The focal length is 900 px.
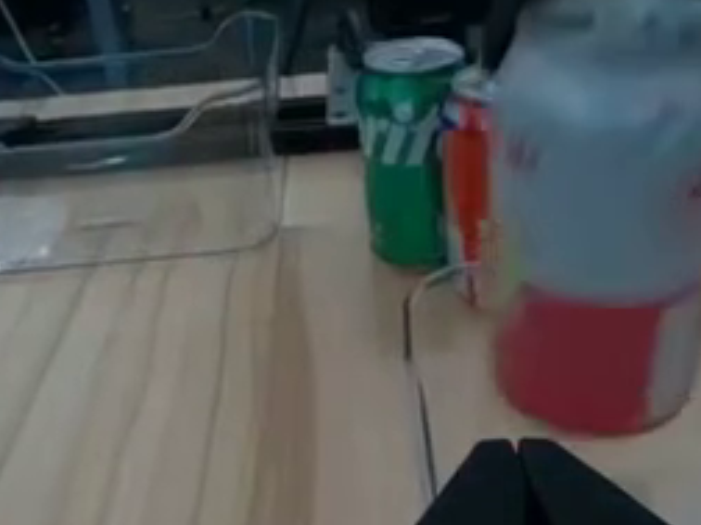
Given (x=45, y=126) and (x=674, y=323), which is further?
(x=45, y=126)

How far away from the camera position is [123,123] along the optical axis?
0.760 meters

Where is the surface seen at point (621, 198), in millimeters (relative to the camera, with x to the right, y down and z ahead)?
(68, -16, 223)

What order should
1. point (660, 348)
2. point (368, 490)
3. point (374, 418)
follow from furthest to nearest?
point (374, 418) > point (368, 490) > point (660, 348)

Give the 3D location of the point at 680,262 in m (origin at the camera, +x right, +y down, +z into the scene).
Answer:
(0.088, 0.000, 0.235)

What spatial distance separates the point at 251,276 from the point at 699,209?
35.6cm

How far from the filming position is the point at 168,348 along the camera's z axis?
1.611 feet

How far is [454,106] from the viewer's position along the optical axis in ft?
1.468

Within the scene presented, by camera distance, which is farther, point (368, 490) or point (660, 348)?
point (368, 490)

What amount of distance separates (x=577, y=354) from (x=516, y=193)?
0.050 m

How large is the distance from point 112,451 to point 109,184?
310mm

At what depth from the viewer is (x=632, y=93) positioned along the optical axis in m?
0.216

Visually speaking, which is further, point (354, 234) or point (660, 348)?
point (354, 234)

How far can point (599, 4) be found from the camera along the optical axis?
8.97 inches

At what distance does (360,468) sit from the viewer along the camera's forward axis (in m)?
0.393

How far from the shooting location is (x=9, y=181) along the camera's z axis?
0.688 m

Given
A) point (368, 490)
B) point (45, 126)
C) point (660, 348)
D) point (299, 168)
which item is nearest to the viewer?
point (660, 348)

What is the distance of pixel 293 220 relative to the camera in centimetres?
61.1

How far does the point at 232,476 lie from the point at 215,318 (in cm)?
13.4

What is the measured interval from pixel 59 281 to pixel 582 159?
0.420 metres

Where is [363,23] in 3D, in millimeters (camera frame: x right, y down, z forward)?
(11, -171, 662)

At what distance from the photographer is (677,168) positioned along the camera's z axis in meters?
0.220

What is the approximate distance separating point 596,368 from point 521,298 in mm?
29
